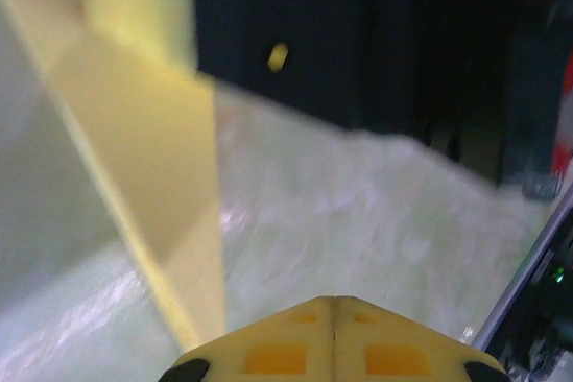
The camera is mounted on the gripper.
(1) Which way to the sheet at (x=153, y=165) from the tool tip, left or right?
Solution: I'd say left.
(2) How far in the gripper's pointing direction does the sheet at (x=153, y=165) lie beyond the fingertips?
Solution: The sheet at (x=153, y=165): 30 millimeters.
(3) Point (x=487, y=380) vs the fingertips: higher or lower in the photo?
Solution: Point (x=487, y=380) is lower in the photo.
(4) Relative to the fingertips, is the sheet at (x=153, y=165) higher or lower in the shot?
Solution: The sheet at (x=153, y=165) is higher in the shot.
